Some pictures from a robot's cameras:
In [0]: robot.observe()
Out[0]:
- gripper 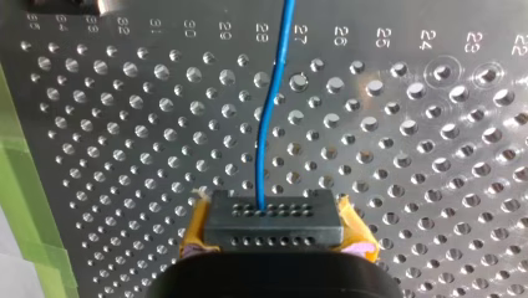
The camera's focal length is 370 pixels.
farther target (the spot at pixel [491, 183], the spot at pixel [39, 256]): the spot at pixel [39, 256]
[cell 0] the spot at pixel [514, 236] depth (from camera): 21.3 centimetres
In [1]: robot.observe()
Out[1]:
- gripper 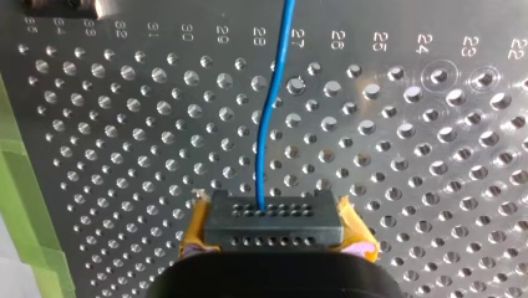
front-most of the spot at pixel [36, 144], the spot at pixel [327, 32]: the spot at pixel [327, 32]
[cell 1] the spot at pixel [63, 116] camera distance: 25.0 centimetres
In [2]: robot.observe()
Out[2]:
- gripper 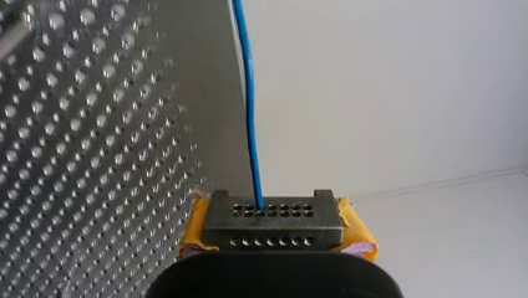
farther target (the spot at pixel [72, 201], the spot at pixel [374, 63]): the spot at pixel [374, 63]
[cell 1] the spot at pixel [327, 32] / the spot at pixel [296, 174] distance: 8.4 centimetres
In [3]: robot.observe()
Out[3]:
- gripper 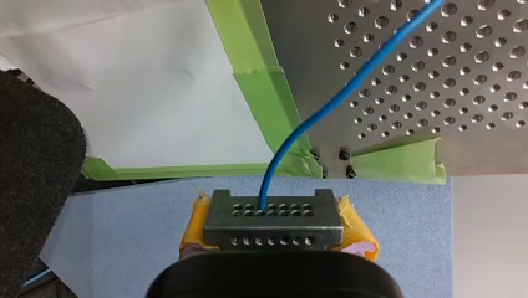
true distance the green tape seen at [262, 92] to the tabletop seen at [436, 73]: 13.7 centimetres
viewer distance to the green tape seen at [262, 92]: 32.5 centimetres
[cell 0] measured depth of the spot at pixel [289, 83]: 20.2 centimetres
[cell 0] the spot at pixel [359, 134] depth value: 20.7 centimetres
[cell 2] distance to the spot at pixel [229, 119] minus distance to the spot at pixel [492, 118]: -90.2 centimetres
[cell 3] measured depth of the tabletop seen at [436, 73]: 27.6 centimetres
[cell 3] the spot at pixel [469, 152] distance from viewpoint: 33.1 centimetres
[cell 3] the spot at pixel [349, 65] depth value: 28.2 centimetres
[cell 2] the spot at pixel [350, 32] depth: 95.1 centimetres
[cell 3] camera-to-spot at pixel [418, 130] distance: 32.2 centimetres
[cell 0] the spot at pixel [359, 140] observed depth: 20.9 centimetres
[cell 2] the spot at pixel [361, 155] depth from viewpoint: 121.2 centimetres
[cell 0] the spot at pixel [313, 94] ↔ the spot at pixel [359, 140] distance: 3.7 centimetres
